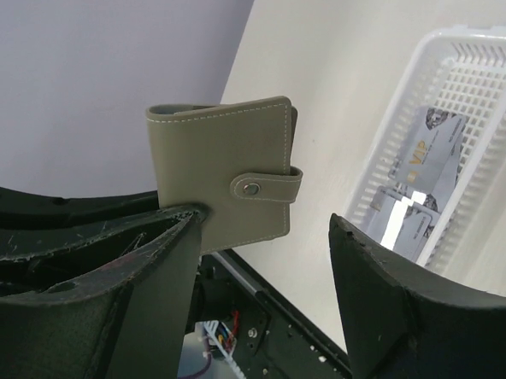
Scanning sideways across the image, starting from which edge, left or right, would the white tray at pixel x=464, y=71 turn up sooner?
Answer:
Right.
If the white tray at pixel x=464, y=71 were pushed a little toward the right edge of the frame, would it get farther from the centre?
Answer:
Yes.
